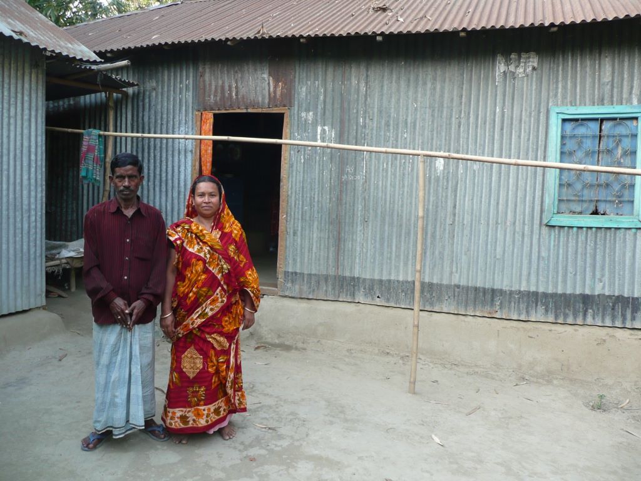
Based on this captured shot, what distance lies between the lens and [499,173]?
5.25 metres

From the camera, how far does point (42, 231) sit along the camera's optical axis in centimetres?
560

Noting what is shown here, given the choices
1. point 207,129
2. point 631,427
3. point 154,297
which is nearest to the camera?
point 154,297

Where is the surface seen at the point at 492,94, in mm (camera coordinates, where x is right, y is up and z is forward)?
(1734, 1475, 5250)

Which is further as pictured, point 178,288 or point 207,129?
point 207,129

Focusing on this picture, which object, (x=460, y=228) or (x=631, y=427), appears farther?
(x=460, y=228)

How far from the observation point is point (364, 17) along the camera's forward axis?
589 cm

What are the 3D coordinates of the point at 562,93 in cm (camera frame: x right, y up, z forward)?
(234, 143, 503)

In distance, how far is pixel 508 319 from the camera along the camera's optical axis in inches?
208

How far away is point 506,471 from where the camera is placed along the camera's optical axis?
3.15 meters

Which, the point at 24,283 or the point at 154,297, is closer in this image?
the point at 154,297

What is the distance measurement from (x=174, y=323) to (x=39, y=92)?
12.1 feet

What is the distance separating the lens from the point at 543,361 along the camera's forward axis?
5086mm

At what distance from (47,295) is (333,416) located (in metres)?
4.32

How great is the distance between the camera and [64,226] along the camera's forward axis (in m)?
7.18

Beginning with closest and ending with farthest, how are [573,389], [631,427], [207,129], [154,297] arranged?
[154,297] → [631,427] → [573,389] → [207,129]

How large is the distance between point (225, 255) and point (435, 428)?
1977mm

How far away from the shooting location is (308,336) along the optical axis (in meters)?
5.85

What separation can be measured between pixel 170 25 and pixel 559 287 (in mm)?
5820

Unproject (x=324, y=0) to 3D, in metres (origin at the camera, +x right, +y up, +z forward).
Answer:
(0.06, 3.27, 7.09)

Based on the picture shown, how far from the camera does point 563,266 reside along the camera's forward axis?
5086 mm

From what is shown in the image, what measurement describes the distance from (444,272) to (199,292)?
3025 millimetres

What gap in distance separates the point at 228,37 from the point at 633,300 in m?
4.93
